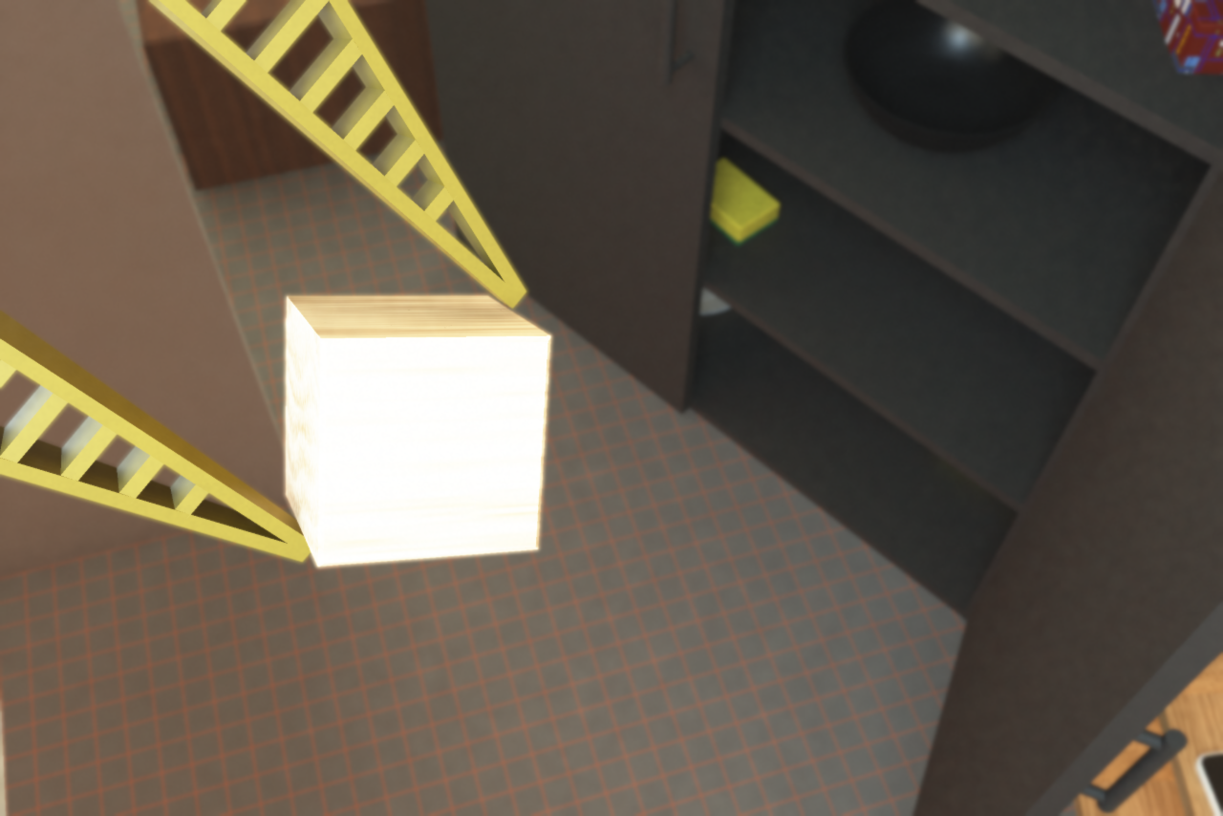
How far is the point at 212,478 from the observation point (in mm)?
196

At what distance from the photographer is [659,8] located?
1.05 meters

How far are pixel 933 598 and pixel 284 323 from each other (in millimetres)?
819

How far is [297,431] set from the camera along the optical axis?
8.23 inches

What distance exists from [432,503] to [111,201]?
2.901ft

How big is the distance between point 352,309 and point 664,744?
1.10m

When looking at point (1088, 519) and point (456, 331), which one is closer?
point (456, 331)

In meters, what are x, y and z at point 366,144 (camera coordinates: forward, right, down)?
(1.681, -0.323, -0.347)

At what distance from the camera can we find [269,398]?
1.48m

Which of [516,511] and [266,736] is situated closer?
[516,511]

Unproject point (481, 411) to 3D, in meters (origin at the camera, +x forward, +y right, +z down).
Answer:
(0.197, -0.020, 0.001)

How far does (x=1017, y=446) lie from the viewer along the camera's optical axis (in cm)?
117.7

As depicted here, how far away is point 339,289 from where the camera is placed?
157.2 cm

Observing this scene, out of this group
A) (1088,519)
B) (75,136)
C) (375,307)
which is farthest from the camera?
(75,136)

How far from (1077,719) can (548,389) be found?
0.91 meters

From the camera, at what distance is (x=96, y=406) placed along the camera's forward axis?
185 mm

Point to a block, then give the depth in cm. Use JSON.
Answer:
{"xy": [414, 426], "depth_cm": 19.4}

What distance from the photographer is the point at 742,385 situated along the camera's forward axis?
1.48 metres
